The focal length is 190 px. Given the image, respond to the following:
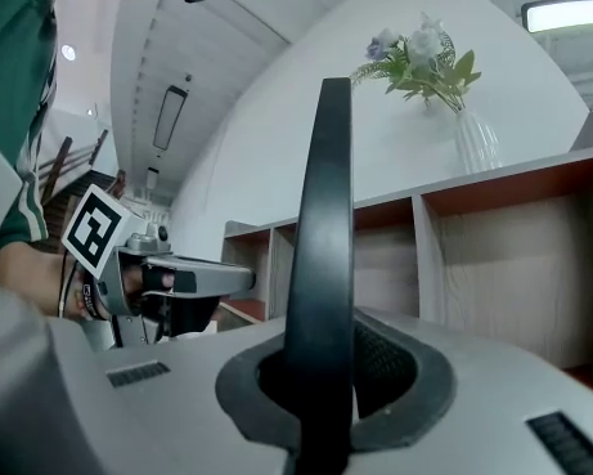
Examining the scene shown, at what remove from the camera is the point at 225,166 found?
1.337 meters

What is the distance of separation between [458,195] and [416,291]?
197 millimetres

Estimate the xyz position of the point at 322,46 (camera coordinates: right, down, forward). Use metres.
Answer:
(0.083, -0.967, 0.722)

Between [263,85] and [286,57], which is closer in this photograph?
[286,57]

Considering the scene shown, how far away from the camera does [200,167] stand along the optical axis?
221.2 cm

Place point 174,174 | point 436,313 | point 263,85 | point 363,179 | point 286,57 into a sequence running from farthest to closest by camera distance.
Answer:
point 174,174, point 263,85, point 286,57, point 363,179, point 436,313

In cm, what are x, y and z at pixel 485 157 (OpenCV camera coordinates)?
(24.2, -9.8, 16.5)

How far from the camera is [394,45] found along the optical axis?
186 mm

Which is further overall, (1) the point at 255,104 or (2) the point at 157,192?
(2) the point at 157,192

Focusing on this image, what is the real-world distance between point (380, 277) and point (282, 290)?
0.211 metres

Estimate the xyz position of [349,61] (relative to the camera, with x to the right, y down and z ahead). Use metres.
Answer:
(0.169, -0.662, 0.542)

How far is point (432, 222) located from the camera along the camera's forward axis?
23.6 centimetres

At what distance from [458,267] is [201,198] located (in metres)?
1.913

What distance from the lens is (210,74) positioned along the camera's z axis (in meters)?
1.481

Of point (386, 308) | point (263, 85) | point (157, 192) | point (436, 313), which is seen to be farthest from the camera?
point (157, 192)

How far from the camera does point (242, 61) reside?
4.418 feet

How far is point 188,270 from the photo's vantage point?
17.8 centimetres

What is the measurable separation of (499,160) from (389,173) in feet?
0.773

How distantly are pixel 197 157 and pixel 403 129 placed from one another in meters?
2.982

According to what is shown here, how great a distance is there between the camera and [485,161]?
0.166m

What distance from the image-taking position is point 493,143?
157mm

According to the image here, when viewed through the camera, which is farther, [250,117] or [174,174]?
[174,174]

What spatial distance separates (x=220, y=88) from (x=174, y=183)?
267.0 cm
